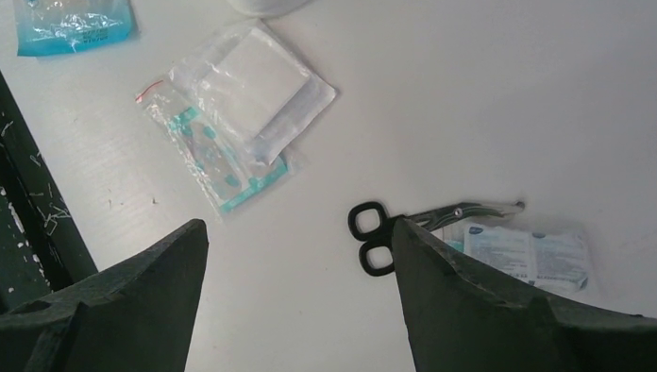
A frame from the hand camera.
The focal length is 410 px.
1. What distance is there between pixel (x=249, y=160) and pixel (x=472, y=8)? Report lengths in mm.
around 227 mm
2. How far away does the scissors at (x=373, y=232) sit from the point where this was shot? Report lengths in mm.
around 342 mm
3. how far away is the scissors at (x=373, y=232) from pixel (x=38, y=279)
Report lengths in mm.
around 284 mm
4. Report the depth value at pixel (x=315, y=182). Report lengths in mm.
around 341 mm
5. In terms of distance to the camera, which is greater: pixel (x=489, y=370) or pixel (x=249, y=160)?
pixel (x=249, y=160)
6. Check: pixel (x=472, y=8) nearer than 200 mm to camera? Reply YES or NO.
NO
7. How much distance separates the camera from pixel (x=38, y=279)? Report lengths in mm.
around 325 mm
